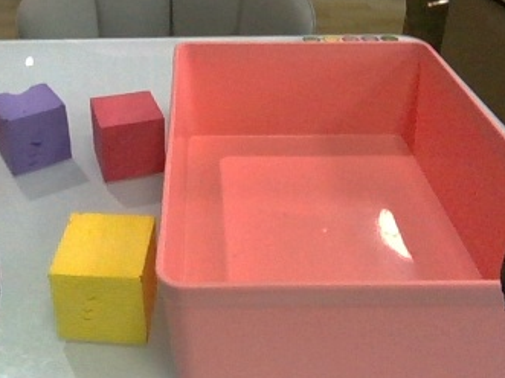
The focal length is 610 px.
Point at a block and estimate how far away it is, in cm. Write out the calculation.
Location: (102, 269)
Opposite edges: (100, 341), (105, 216)
Apparent size = √((105 − 100)² + (341 − 216)²) = 125 px
Physical size ≈ 8.3 cm
Distance from the camera = focal length × physical size / apparent size = 610 × 8.3 / 125 = 40.5 cm
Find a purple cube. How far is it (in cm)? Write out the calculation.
Location: (31, 128)
Opposite edges: (23, 94), (41, 166)
Apparent size = √((41 − 23)² + (166 − 94)²) = 74 px
Physical size ≈ 7.2 cm
Distance from the camera = focal length × physical size / apparent size = 610 × 7.2 / 74 = 59.4 cm
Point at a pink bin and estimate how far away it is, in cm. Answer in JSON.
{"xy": [347, 201], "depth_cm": 53.8}
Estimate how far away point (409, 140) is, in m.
0.609
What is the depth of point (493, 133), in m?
0.449
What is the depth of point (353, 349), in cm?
33.8
